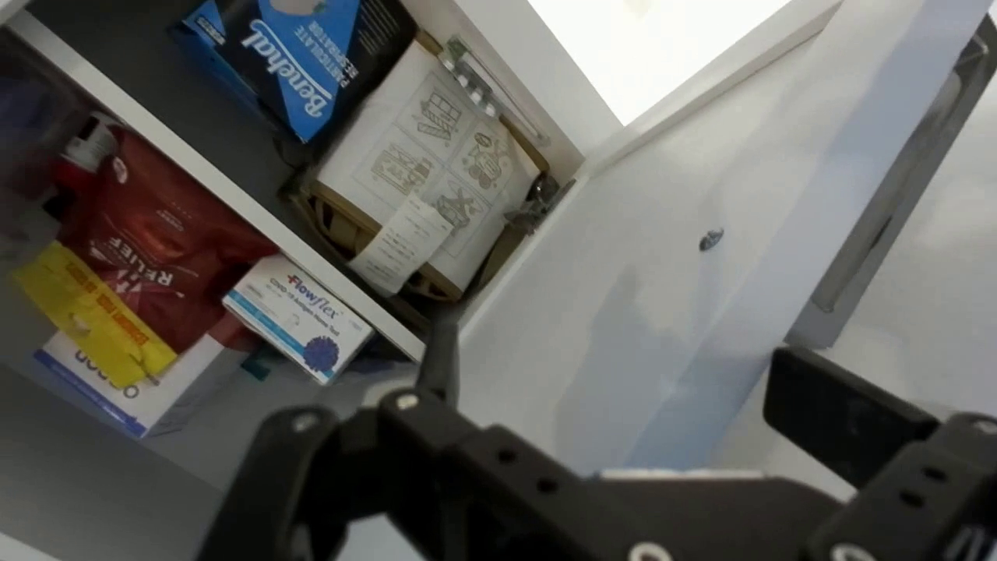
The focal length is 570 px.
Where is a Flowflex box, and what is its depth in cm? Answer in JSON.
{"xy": [300, 316], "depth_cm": 50.4}
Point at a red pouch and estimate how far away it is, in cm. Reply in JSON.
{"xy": [156, 242], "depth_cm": 45.8}
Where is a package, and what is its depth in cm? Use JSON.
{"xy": [443, 157], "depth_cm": 56.5}
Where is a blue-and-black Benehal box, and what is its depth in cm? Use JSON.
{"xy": [304, 54], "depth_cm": 50.7}
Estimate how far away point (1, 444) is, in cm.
55.1
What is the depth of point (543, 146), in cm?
58.5
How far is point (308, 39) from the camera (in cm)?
50.8
